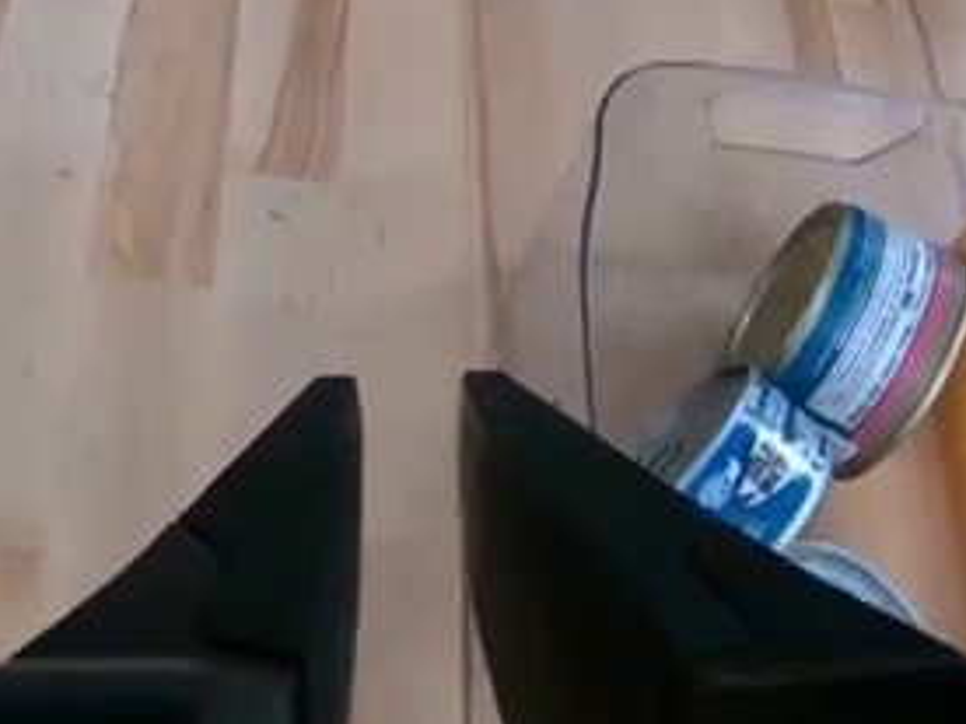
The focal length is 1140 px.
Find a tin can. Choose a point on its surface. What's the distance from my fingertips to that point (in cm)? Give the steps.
Where the fingertips would meet: pixel (433, 441), depth ~ 10.9 cm
Tin can: pixel (855, 320), depth ~ 33.9 cm
Ahead = object depth - fingertip depth = 33.9 - 10.9 = 23.0 cm
Right of the fingertips ~ 14.9 cm
Down from the fingertips ~ 0.3 cm
Distance = sqrt(ahead**2 + right**2 + down**2) = sqrt(23.0**2 + 14.9**2 + 0.3**2) = 27.4 cm
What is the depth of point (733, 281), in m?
0.436
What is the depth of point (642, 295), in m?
0.425
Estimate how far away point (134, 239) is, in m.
0.395
